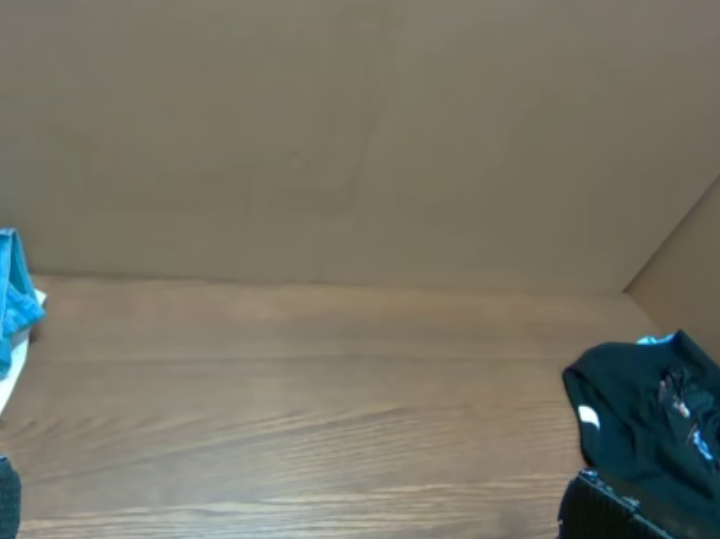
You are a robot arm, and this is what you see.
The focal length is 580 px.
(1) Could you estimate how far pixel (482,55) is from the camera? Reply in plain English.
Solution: 76.4 centimetres, roughly.
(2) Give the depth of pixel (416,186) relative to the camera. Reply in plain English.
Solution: Pixel (416,186) sits about 88.9 centimetres away.
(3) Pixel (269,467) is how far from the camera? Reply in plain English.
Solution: I'd estimate 68.8 centimetres.
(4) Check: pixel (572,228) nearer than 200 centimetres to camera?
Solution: yes
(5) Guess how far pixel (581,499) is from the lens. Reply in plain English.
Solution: Its depth is about 9.4 centimetres.
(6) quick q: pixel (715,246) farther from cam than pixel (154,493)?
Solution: yes
